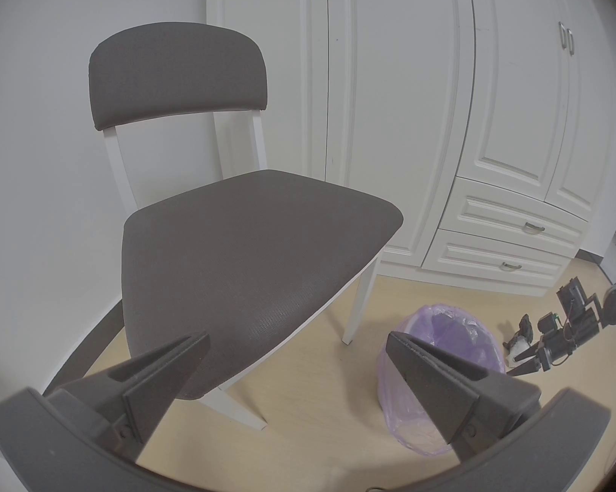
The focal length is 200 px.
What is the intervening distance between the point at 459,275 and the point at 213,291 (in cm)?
87.9

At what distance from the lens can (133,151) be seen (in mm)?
465

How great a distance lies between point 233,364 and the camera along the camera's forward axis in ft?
0.386

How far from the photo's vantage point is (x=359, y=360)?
510mm

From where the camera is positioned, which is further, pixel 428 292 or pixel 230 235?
pixel 428 292

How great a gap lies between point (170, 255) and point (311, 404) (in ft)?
1.559

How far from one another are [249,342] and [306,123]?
0.582 m

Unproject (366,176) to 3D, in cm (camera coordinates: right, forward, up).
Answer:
(18.1, 57.1, 21.1)

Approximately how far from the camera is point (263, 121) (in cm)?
54.0

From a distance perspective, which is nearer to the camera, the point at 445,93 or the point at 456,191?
the point at 445,93

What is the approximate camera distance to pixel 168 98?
0.252m

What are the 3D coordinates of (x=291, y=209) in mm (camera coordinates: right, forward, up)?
(-24, 282, 54)

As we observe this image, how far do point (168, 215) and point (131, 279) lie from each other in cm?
14.4

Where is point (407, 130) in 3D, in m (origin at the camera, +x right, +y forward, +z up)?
(0.280, 0.460, 0.316)

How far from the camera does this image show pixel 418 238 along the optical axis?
2.111 feet

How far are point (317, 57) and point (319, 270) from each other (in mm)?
570

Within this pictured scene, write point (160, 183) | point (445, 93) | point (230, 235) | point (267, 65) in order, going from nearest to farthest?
point (230, 235)
point (445, 93)
point (267, 65)
point (160, 183)

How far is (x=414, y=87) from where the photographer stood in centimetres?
38.7

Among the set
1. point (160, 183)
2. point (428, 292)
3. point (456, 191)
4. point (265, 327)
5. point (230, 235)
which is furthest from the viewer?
point (428, 292)

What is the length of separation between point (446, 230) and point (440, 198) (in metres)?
0.122

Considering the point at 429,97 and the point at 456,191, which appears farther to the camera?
the point at 456,191

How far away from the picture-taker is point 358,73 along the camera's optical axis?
0.402 meters

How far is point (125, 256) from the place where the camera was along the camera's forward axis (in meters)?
0.187
